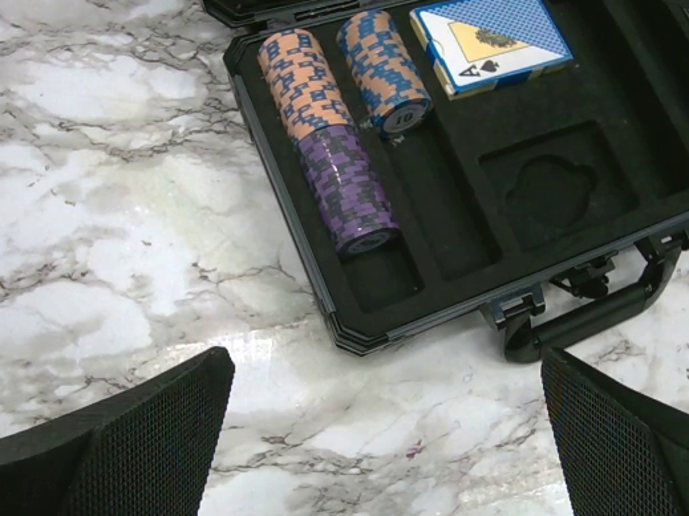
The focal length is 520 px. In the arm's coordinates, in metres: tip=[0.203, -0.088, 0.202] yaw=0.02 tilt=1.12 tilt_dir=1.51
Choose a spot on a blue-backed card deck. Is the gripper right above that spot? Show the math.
Blue-backed card deck: pixel (491, 39)
Where the gripper would land: (347, 394)
Error right in the image ≈ 0.083 m
Error up in the image ≈ 0.222 m
Image right, in the arm's axes = (cos(yaw), sin(yaw)) = (cos(0.02), sin(0.02)) = (1.000, 0.020)
Image up, in the arm's axes = (-sin(yaw), cos(yaw)) = (-0.020, 1.000)
Move = error right × image right + error up × image up = 0.083 × (1.000, 0.020) + 0.222 × (-0.020, 1.000) = (0.079, 0.224) m
New position = tip + move = (0.203, -0.088) + (0.079, 0.224) = (0.282, 0.136) m
Distance to move = √(0.079² + 0.224²) = 0.238 m
Lined up (within 0.02 m)? 0.238 ≥ 0.02, so no
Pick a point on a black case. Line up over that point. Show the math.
Black case: pixel (525, 185)
Where the gripper would land: (347, 394)
Error right in the image ≈ 0.112 m
Error up in the image ≈ 0.134 m
Image right, in the arm's axes = (cos(yaw), sin(yaw)) = (cos(0.02), sin(0.02)) = (1.000, 0.020)
Image up, in the arm's axes = (-sin(yaw), cos(yaw)) = (-0.020, 1.000)
Move = error right × image right + error up × image up = 0.112 × (1.000, 0.020) + 0.134 × (-0.020, 1.000) = (0.109, 0.136) m
New position = tip + move = (0.203, -0.088) + (0.109, 0.136) = (0.312, 0.048) m
Distance to move = √(0.109² + 0.136²) = 0.174 m
Lined up before the move (within 0.02 m)? 0.174 ≥ 0.02, so no
